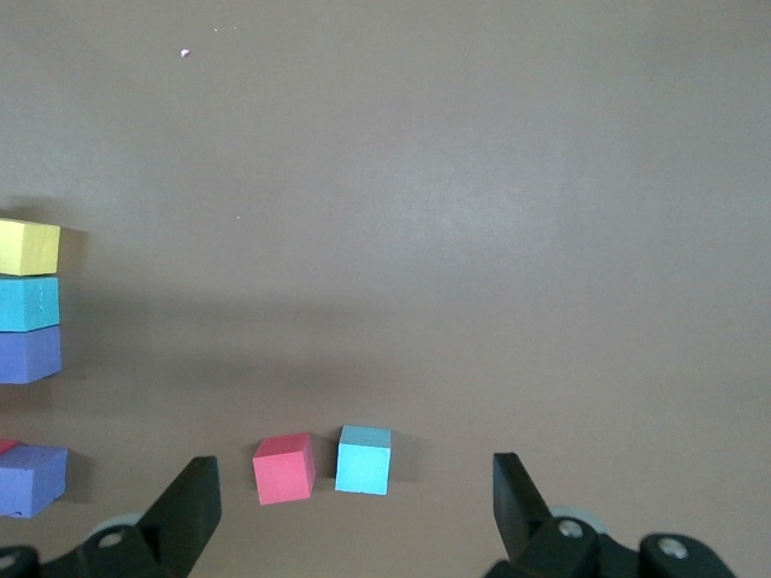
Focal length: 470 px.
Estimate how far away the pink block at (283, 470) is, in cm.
55.7
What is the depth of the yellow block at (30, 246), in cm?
53.3
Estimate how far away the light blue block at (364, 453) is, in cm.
56.5
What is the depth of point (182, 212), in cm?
56.9
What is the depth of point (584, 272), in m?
0.584
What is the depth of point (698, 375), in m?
0.600
